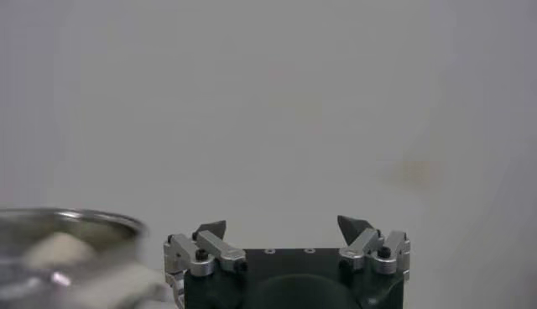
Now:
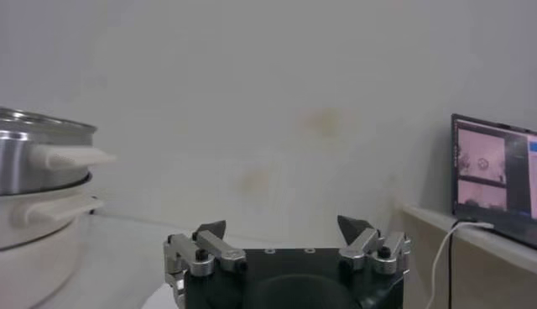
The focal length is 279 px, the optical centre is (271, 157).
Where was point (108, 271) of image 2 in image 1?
out of view
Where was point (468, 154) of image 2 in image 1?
out of view
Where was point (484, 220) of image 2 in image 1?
out of view
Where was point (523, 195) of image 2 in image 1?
out of view
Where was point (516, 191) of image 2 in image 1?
out of view
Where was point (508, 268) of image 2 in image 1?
out of view
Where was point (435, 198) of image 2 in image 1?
out of view
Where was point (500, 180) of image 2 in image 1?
out of view
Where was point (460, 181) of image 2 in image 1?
out of view
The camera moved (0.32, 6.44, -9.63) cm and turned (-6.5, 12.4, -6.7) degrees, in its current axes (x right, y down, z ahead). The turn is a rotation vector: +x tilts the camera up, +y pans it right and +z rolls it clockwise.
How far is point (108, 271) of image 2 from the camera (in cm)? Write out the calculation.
Match in image 1: out of view, so can't triangulate
Depth: about 42.9 cm
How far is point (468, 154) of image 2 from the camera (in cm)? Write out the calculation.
Match in image 1: out of view, so can't triangulate
Depth: about 70.4 cm
